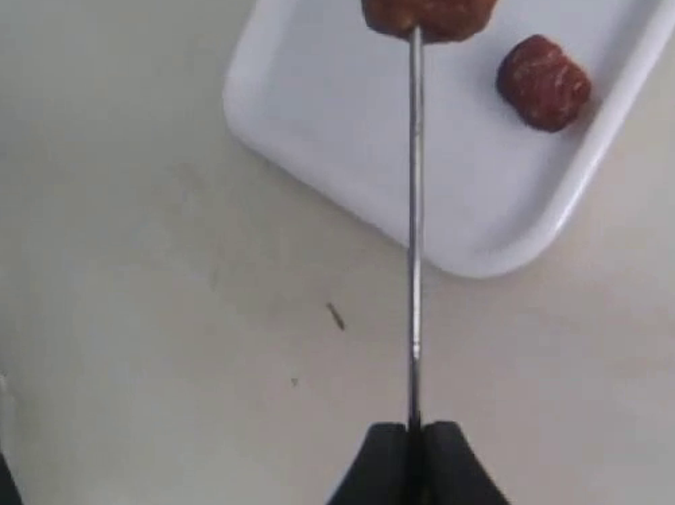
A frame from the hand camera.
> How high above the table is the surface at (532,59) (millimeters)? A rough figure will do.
26
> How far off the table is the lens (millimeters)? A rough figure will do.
175
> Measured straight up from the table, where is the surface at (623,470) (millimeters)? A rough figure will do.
0
